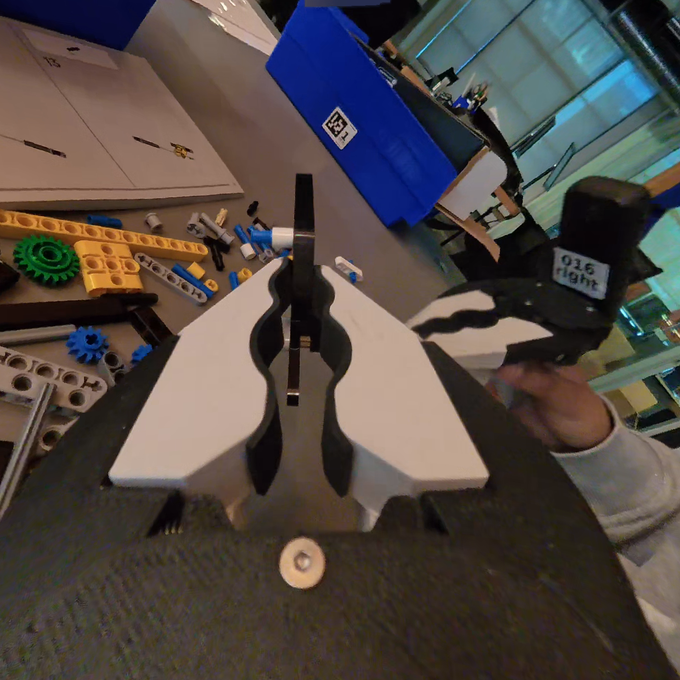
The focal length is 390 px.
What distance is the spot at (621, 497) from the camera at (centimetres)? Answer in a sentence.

Along the camera's viewing axis, the spot at (621, 497) is 33 centimetres out.

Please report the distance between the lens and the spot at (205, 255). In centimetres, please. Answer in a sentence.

The spot at (205, 255) has a depth from the camera of 21 centimetres.

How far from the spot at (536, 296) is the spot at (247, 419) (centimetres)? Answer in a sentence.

The 3D distance between the spot at (247, 419) and the spot at (536, 296) comes to 27 centimetres.

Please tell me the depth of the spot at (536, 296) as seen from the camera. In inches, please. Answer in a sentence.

Relative to the camera, the spot at (536, 296) sits at a depth of 11 inches.

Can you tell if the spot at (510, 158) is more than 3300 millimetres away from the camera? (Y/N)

N.

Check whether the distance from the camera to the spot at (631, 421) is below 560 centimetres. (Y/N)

Y.

